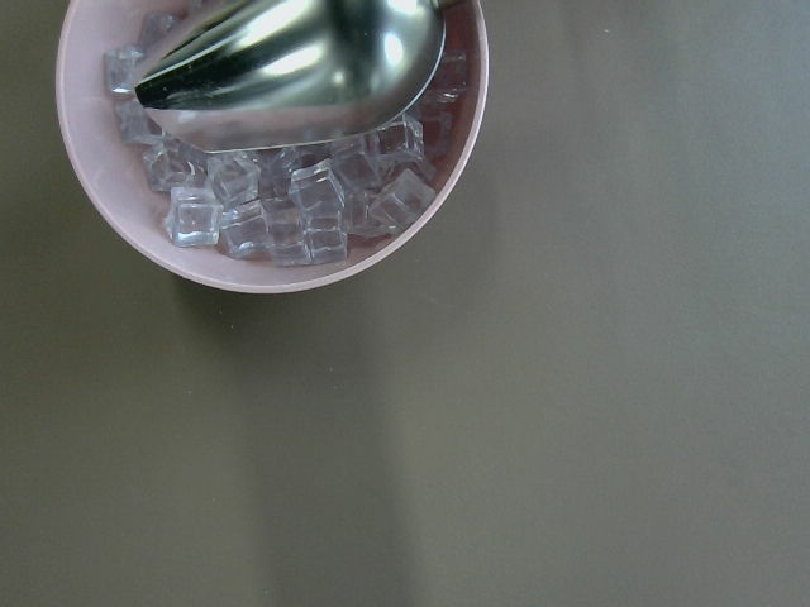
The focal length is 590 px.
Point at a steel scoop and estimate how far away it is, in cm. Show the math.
Location: (248, 75)
Edge pixels: (138, 75), (432, 75)
Apparent size = 432 - 138 = 294 px
Real size: about 14.6 cm
Depth = focal length * real size / apparent size = 590 * 14.6 / 294 = 29.3 cm
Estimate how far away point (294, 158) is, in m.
0.31
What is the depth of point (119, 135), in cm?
31.0
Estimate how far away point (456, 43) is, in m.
0.29
